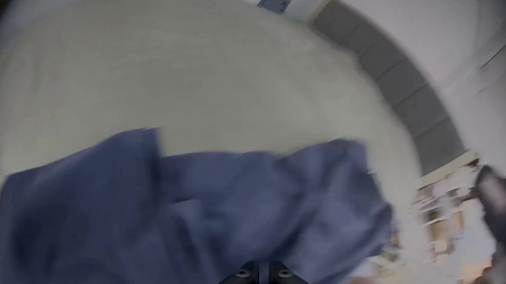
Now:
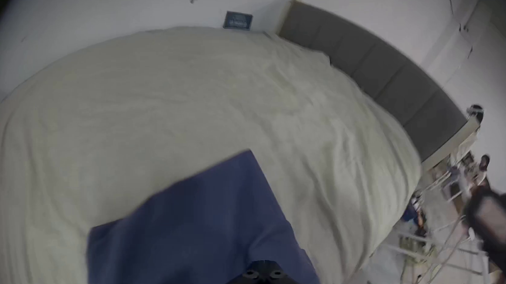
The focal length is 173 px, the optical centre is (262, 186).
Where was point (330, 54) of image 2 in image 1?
[360, 55]
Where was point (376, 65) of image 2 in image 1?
[400, 78]
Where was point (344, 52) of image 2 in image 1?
[373, 59]
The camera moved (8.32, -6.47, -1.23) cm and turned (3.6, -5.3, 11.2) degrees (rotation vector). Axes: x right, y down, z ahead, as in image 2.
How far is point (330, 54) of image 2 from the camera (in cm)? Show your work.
Match in image 1: (360, 55)
Lens distortion: too large to triangulate
Depth ≈ 60.9 cm
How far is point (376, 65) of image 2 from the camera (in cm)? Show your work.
Match in image 1: (400, 78)
Lens distortion: too large to triangulate
Depth ≈ 50.4 cm
